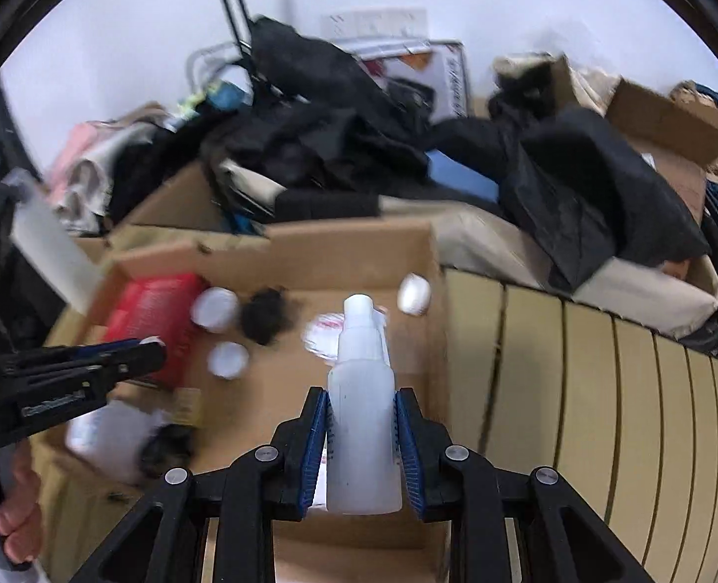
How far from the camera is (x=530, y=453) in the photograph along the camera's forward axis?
0.16 meters

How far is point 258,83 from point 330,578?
0.70 m

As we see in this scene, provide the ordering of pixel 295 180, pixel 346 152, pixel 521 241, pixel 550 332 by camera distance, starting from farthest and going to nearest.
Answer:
pixel 295 180, pixel 346 152, pixel 521 241, pixel 550 332

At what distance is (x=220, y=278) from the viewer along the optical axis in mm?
250

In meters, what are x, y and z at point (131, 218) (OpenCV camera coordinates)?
(-0.412, -0.142, 0.431)

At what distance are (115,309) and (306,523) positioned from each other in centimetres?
26.6

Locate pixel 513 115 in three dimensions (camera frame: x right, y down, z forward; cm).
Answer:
(25.1, -29.6, 39.3)

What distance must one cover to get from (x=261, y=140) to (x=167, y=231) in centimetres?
18.9

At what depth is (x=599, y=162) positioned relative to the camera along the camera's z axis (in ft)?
0.54

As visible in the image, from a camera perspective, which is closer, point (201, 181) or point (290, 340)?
point (290, 340)

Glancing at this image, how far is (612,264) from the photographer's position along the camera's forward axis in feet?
0.70

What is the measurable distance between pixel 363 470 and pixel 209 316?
0.659 ft

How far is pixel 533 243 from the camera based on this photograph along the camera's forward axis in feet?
0.79

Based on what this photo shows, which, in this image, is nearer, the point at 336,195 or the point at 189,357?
the point at 189,357

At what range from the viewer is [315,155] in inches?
13.42

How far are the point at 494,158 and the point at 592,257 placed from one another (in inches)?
10.73

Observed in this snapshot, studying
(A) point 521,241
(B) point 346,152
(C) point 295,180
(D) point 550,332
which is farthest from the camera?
(C) point 295,180

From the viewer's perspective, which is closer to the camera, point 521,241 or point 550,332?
point 550,332

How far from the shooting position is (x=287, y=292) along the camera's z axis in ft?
0.83

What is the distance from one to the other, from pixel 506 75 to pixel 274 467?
23.61 inches

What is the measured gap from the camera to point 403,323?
22.8 cm

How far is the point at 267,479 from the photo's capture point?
0.07 meters

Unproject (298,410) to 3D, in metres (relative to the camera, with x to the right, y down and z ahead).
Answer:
(-0.042, 0.081, 0.196)
